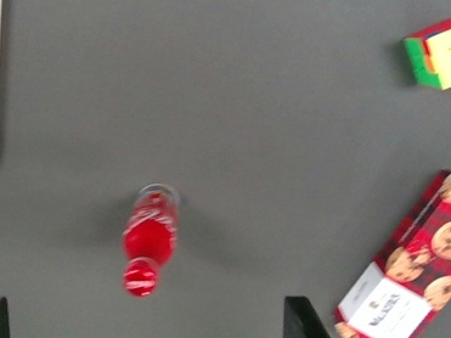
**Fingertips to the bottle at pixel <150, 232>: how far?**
Around 30.4 centimeters to the bottle at pixel <150, 232>.

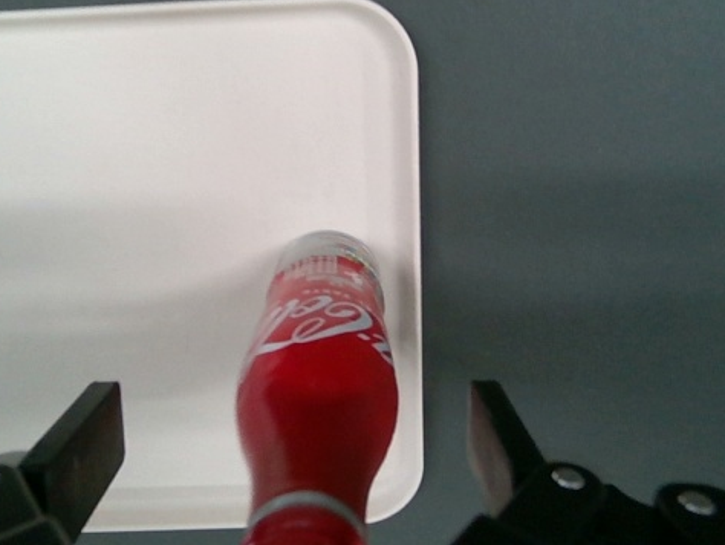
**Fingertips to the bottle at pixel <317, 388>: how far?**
Around 0.7 centimeters to the bottle at pixel <317, 388>.

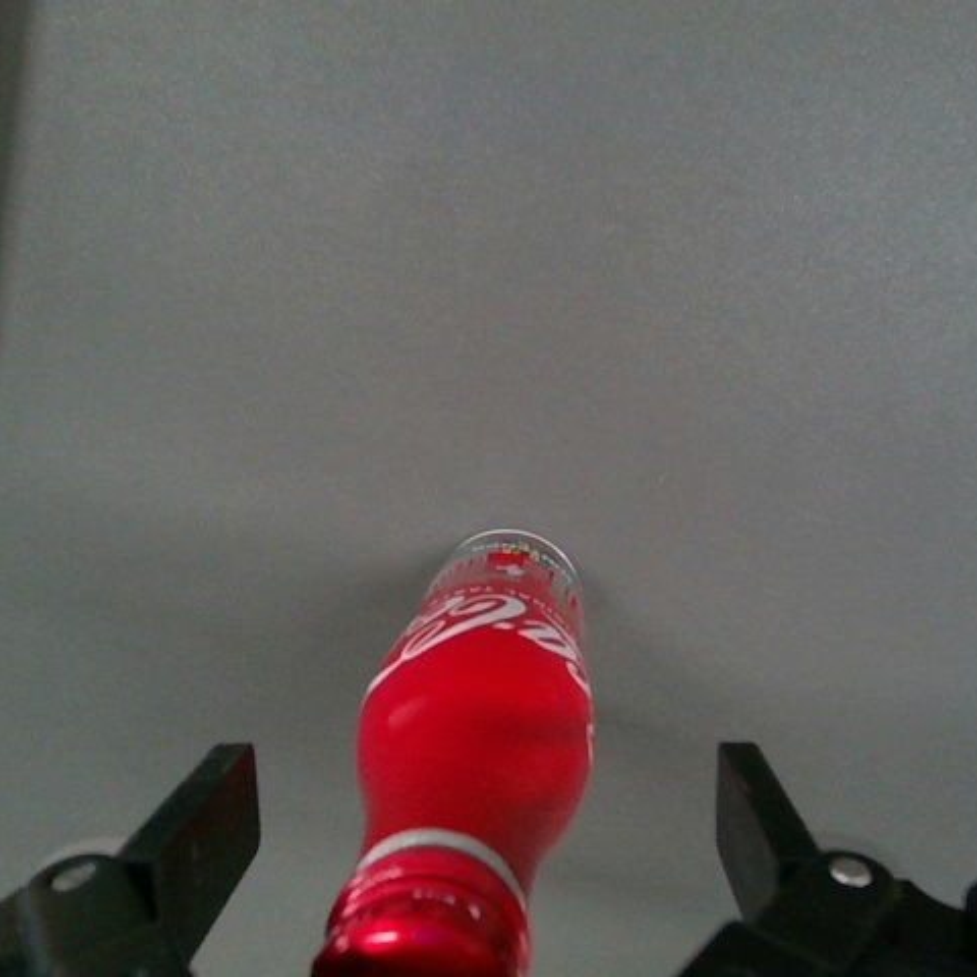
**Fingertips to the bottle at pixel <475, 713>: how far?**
Around 1.3 centimeters to the bottle at pixel <475, 713>.

